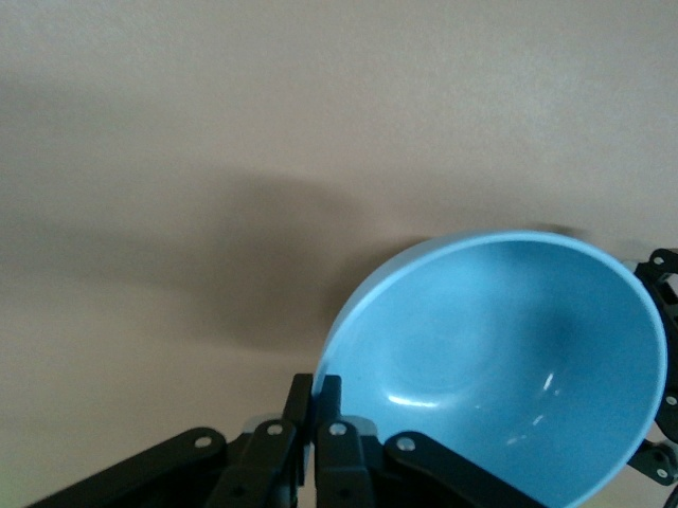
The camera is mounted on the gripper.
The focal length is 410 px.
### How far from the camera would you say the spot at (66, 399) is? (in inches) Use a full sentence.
Looking through the camera, the spot at (66, 399) is about 12.9 inches away.

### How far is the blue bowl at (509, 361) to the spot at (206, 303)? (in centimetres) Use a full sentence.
The vector from the blue bowl at (509, 361) to the spot at (206, 303) has a length of 22.0 centimetres.

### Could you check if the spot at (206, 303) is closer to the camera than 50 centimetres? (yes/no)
Yes.

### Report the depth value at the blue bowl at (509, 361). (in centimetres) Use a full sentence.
Seen from the camera, the blue bowl at (509, 361) lies at a depth of 18.8 centimetres.

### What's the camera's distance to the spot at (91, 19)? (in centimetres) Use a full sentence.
From the lens, the spot at (91, 19) is about 24.0 centimetres away.

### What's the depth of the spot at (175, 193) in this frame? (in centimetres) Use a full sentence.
Along the camera's viewing axis, the spot at (175, 193) is 28.1 centimetres out.

